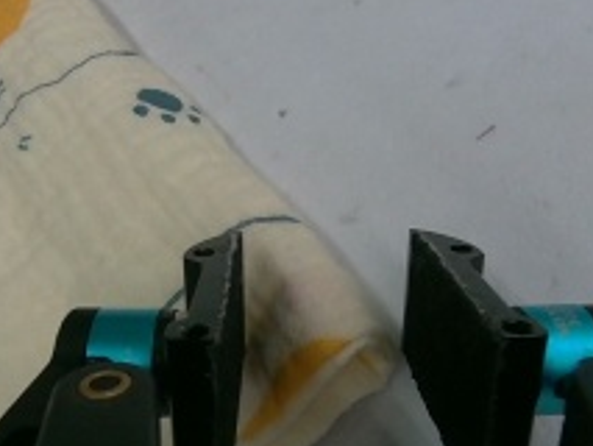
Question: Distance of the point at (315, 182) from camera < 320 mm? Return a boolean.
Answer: True

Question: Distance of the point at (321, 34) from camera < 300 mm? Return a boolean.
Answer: True

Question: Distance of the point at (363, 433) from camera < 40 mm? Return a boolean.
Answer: False

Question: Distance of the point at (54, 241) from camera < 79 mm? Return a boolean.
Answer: False

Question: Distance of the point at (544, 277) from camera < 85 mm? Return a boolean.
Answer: False

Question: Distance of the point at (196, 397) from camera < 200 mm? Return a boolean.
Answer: True

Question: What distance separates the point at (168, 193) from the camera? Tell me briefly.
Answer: Roughly 126 mm.

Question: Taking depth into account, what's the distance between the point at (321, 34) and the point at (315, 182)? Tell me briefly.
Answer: Approximately 42 mm.

